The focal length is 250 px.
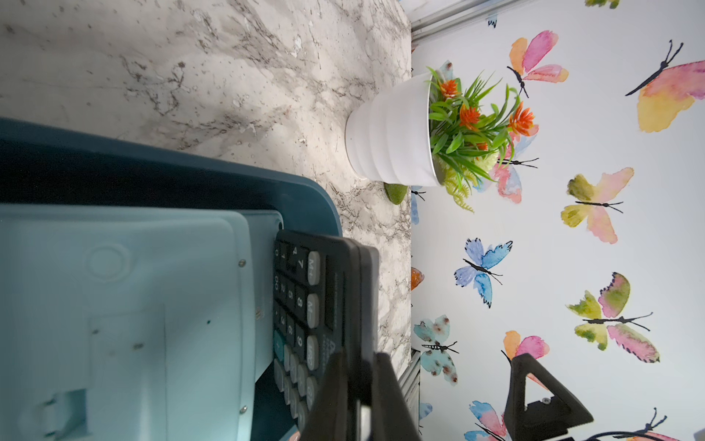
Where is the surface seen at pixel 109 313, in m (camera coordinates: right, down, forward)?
(-0.080, 0.027, 0.080)

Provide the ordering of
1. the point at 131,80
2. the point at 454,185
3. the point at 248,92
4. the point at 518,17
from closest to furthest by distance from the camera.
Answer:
the point at 131,80, the point at 248,92, the point at 454,185, the point at 518,17

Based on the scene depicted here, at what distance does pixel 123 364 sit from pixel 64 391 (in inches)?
0.56

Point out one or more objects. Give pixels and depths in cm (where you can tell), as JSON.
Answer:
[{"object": "black calculator", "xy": [304, 290]}, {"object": "storage box", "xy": [228, 171], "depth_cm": 12.3}]

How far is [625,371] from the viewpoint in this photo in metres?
0.44

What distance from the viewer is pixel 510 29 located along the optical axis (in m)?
0.48

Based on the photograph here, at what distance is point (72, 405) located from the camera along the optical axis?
0.08 meters

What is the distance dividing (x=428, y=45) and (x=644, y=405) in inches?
30.34

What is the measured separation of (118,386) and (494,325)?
630 mm

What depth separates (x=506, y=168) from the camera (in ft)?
1.68

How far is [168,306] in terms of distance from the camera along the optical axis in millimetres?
91

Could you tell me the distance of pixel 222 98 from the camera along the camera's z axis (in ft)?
0.61

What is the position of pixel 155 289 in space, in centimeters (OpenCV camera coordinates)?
(-7.2, 2.2, 8.8)

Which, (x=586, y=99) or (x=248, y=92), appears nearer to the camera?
(x=248, y=92)

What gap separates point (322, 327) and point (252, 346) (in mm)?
49

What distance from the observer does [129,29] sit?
5.51 inches

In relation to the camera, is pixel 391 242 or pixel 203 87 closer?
pixel 203 87

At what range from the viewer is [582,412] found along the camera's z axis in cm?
19.8
